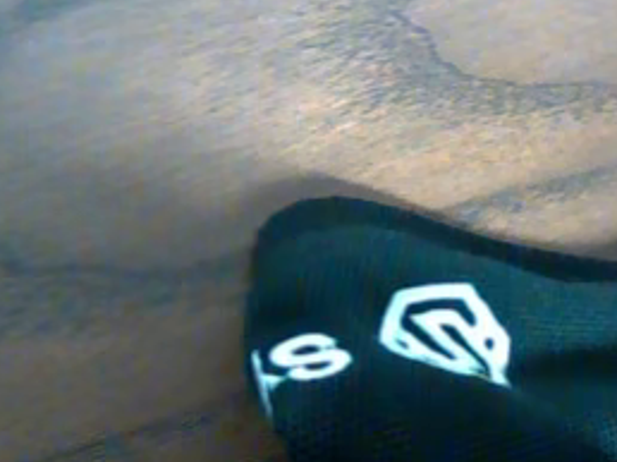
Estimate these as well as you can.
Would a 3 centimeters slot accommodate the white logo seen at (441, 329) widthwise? yes
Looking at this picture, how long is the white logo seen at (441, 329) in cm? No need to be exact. 2
